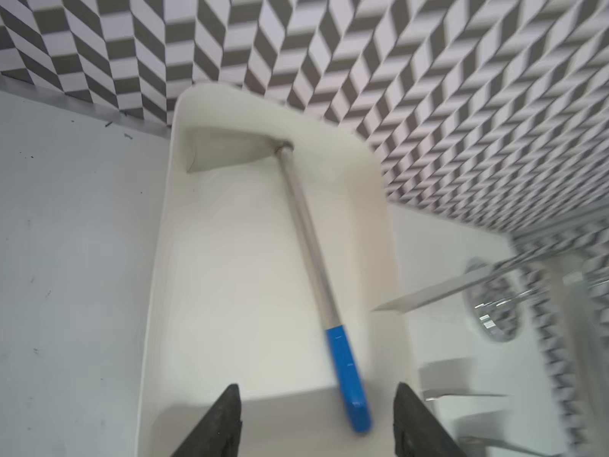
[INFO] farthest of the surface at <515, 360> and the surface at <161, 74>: the surface at <515, 360>
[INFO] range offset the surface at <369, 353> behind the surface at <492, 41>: 8.0 centimetres
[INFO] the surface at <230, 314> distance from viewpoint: 28.8 centimetres
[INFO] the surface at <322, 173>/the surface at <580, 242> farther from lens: the surface at <580, 242>
